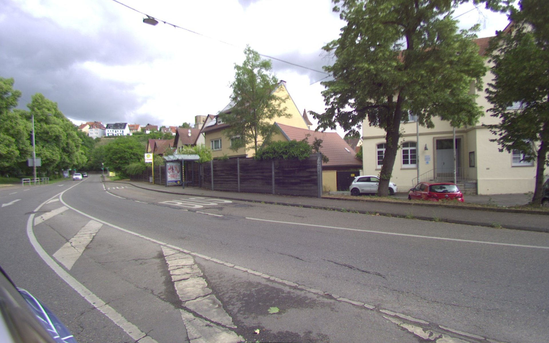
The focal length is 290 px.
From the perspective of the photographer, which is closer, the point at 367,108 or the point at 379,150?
the point at 367,108

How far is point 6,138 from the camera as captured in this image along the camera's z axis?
3319cm

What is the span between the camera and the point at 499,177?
19.2 metres

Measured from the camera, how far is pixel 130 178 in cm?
4692

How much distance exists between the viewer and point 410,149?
23.7m

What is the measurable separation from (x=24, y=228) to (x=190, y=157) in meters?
16.8

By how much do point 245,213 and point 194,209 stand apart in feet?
9.32

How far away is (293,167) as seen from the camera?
14389 mm

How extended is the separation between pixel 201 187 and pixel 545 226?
20623 millimetres

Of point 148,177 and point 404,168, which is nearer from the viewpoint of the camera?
point 404,168

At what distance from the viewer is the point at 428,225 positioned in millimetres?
7500

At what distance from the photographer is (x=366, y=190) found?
2238 cm

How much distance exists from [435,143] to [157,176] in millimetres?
26596

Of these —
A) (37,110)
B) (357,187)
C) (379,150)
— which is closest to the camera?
(357,187)

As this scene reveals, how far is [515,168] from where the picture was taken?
62.0 feet

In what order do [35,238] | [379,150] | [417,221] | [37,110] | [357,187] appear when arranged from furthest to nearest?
1. [37,110]
2. [379,150]
3. [357,187]
4. [417,221]
5. [35,238]

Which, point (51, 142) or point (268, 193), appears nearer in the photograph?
point (268, 193)

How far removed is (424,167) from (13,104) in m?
46.3

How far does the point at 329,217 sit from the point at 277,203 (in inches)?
144

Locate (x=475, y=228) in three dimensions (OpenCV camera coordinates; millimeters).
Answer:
(4926, 1362, 6854)

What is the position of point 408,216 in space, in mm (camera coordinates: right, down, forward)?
(4119, 1334, 8481)

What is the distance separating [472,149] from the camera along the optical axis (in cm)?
2072

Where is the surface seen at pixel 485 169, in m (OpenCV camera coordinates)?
(14.70, -0.06, 19.45)
